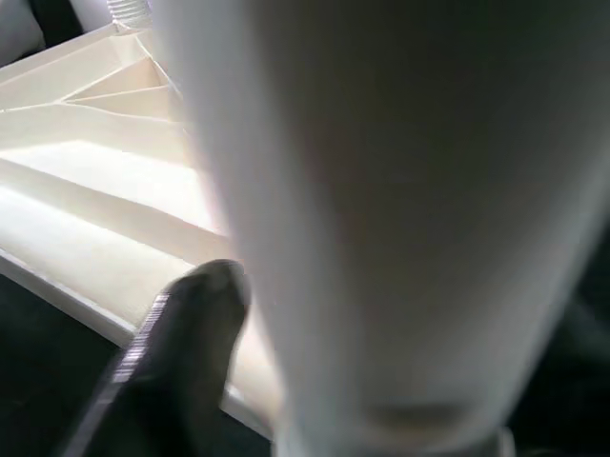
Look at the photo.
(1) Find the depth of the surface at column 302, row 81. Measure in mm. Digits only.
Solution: 80
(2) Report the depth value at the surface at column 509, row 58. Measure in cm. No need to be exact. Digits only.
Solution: 8
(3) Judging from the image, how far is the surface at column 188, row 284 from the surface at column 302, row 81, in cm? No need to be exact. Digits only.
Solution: 5
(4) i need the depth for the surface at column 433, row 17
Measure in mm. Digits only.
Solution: 86
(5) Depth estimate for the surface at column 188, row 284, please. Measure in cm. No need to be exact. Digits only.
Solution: 8
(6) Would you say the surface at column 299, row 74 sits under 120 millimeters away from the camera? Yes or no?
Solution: Yes.
